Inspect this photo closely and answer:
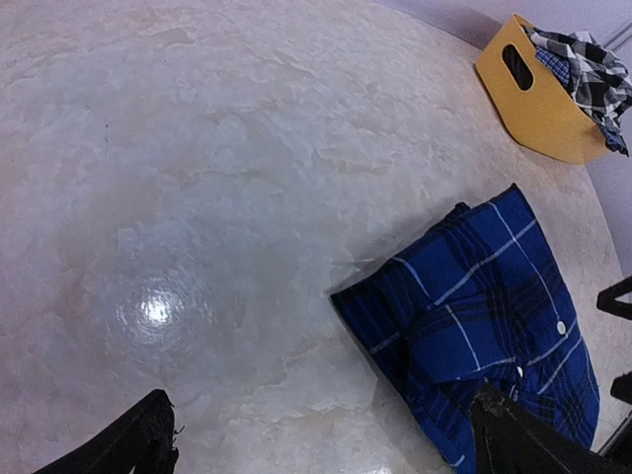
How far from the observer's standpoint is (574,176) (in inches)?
20.51

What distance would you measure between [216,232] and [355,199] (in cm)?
11.6

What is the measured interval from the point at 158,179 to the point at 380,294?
0.170 meters

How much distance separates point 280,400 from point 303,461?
0.144 feet

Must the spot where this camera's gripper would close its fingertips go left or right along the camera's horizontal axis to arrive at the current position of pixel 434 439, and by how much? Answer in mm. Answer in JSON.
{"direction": "right", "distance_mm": 69}

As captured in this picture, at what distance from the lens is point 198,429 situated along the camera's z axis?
17.4 centimetres

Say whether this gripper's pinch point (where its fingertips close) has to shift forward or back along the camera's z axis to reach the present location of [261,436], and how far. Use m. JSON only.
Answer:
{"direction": "forward", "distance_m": 0.091}

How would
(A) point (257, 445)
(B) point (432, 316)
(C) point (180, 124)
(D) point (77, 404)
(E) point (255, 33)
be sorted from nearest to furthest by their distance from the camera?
(D) point (77, 404)
(A) point (257, 445)
(B) point (432, 316)
(C) point (180, 124)
(E) point (255, 33)

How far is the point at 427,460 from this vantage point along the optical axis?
0.718 feet

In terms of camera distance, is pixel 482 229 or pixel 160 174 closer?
pixel 160 174

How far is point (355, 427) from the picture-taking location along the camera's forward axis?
0.210 m

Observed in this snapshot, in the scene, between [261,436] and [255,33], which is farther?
[255,33]

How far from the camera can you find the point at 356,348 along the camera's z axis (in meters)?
0.232

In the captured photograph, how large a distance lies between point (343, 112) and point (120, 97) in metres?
0.198

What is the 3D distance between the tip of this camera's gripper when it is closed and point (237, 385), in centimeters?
11.7

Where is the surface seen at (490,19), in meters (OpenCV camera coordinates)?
(0.321, -0.404, 0.503)

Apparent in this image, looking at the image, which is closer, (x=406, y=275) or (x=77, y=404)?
(x=77, y=404)

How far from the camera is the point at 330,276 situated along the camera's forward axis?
9.66 inches

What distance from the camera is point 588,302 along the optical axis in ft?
1.290

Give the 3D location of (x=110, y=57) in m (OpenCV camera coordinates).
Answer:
(-0.178, -0.155, 0.237)

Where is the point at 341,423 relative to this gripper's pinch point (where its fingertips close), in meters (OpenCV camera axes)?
(0.015, 0.071, 0.114)

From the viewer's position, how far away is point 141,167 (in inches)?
8.57

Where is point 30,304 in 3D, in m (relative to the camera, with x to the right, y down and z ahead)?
(-0.171, 0.040, 0.156)

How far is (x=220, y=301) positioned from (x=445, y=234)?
0.166 metres

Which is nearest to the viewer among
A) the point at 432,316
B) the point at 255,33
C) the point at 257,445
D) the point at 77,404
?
the point at 77,404

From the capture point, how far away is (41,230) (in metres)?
0.174

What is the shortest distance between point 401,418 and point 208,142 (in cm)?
24.7
